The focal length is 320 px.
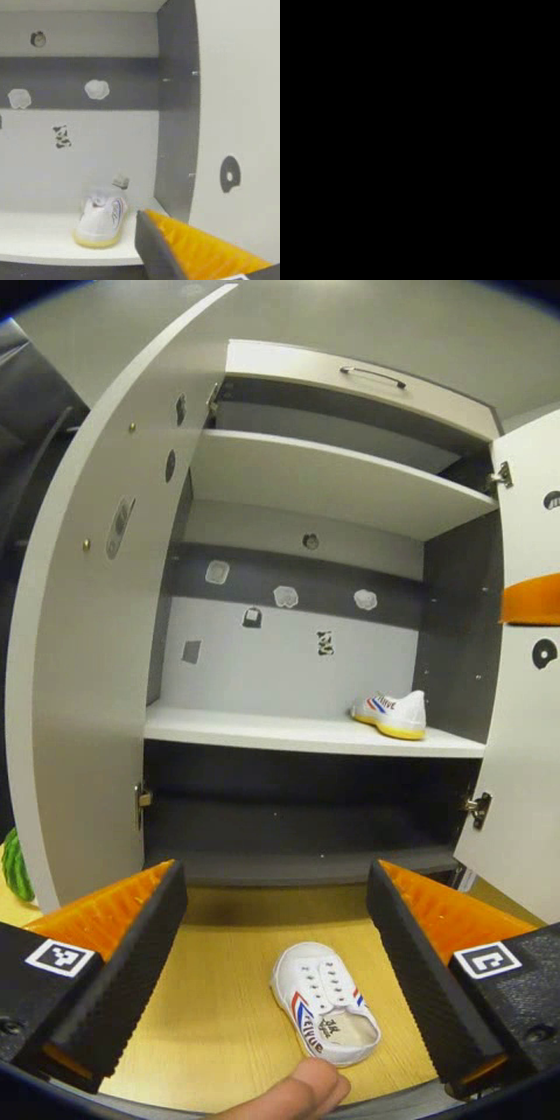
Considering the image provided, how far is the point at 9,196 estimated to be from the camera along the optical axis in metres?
0.605

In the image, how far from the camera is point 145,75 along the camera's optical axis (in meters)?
0.649

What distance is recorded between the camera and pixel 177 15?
1.595ft

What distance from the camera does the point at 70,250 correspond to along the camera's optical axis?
1.328 feet

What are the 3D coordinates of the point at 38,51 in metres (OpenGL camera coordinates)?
(-0.210, 0.212, -0.596)

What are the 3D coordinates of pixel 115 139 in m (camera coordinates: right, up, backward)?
(-0.051, 0.001, -0.653)

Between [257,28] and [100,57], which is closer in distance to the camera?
[257,28]

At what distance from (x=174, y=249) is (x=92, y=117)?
0.539 metres

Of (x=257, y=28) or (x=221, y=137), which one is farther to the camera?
(x=221, y=137)

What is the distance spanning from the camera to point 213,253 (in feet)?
0.380

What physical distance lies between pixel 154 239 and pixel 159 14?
584 mm

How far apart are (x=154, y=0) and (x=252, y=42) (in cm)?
36.6

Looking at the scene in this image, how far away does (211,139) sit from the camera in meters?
0.348

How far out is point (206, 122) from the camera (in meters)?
0.361

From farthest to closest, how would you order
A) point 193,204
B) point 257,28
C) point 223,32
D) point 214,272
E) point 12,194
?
point 12,194 > point 193,204 > point 223,32 > point 257,28 > point 214,272

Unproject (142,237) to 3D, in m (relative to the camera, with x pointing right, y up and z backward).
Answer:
(0.004, -0.057, -0.153)

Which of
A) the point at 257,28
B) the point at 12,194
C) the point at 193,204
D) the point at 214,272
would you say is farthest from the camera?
the point at 12,194

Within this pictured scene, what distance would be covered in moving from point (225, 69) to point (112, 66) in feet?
1.212

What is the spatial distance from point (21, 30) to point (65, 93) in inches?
7.32

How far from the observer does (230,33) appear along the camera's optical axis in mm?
289

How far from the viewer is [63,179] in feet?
2.108

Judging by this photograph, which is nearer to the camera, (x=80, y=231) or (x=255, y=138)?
(x=255, y=138)

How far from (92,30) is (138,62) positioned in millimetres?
128
